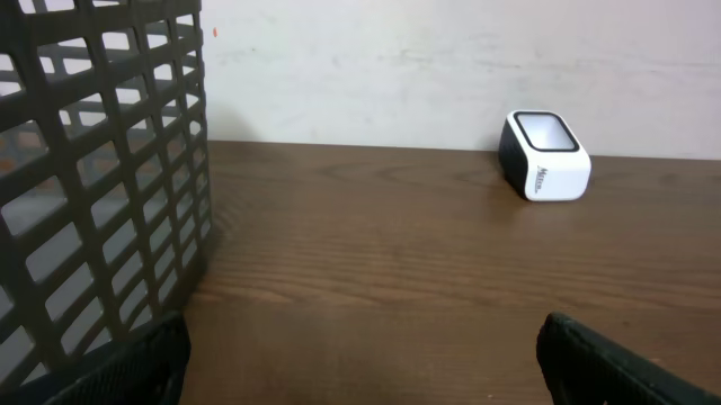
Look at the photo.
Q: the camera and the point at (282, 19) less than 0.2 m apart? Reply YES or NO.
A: NO
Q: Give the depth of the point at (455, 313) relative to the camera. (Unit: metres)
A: Approximately 0.318 m.
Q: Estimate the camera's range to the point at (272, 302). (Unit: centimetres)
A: Depth: 32.0 cm.
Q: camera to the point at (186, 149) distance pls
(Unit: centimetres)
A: Roughly 26.8 cm.
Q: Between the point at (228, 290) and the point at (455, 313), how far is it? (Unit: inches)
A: It comes to 8.0 in.
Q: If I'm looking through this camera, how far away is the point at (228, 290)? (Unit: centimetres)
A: About 32.7 cm from the camera.
